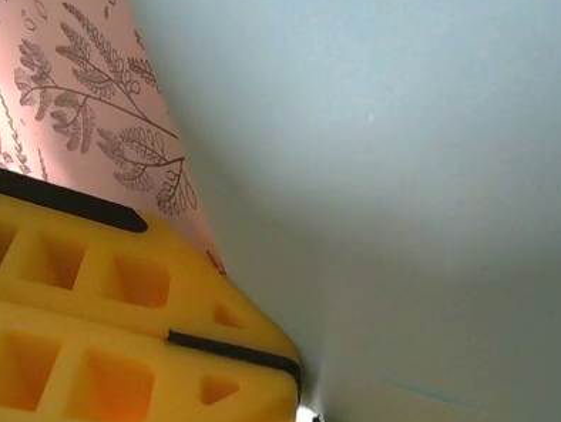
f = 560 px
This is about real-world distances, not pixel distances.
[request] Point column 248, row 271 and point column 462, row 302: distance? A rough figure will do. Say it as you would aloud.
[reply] forty-two millimetres
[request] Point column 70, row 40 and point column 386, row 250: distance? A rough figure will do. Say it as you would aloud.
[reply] eighty-six millimetres
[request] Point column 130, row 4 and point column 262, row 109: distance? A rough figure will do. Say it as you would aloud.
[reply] thirty-five millimetres
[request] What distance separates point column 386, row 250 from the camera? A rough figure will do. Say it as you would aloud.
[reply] sixty-seven millimetres
